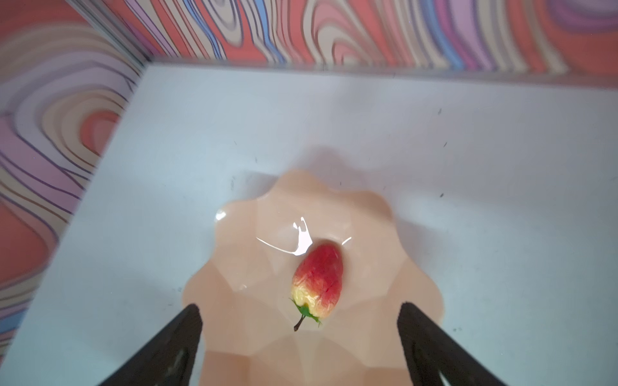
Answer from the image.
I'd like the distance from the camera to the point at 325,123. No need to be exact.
34 cm
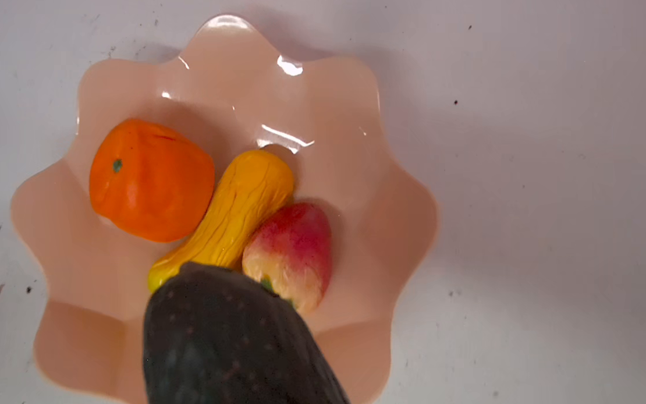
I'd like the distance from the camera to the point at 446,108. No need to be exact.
33 cm
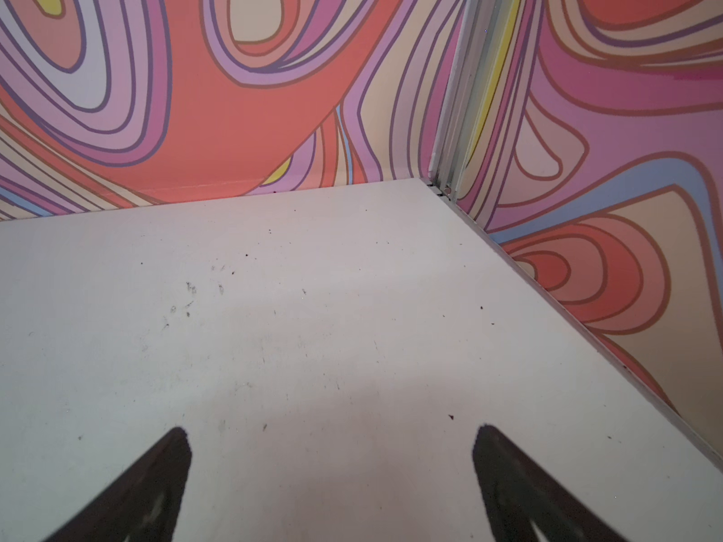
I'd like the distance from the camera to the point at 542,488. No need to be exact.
7 cm
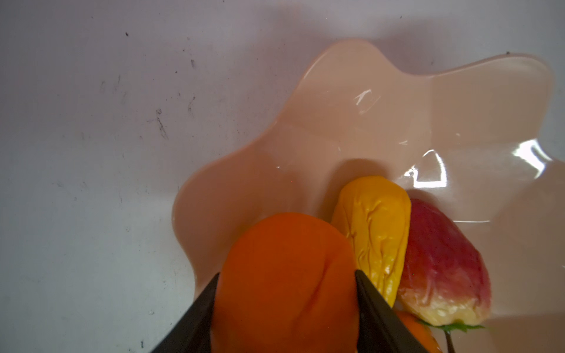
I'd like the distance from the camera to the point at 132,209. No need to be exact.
16 cm
